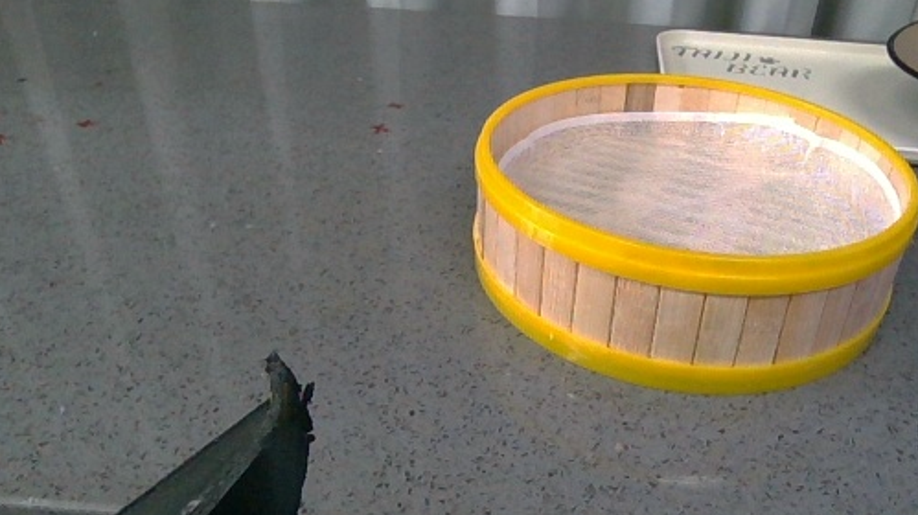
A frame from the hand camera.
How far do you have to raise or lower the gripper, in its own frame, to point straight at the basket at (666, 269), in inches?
down 2.9 inches

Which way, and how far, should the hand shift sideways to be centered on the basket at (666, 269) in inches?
right 1.6 inches

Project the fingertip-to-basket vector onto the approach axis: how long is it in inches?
~6.5 inches

